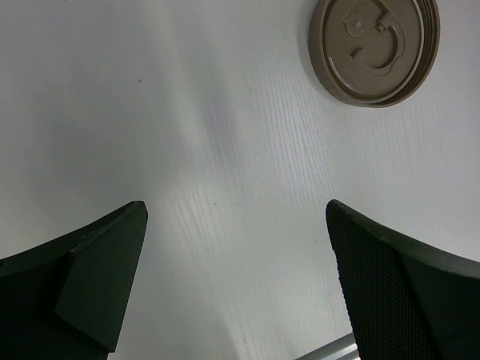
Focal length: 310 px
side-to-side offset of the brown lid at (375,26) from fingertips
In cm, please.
12.0 centimeters right.
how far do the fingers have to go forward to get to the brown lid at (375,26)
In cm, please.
18.2 centimeters.
